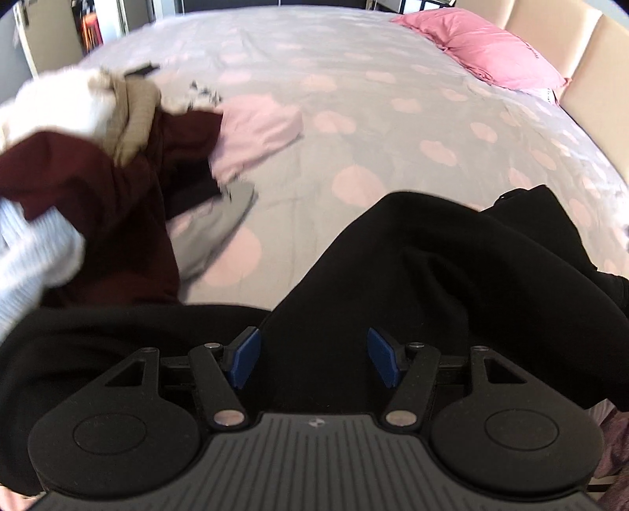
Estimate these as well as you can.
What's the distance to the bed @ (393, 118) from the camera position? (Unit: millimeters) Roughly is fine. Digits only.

455

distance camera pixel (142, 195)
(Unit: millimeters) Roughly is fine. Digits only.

208

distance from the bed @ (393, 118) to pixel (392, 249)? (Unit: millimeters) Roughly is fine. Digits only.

365

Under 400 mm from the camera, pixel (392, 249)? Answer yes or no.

Yes.

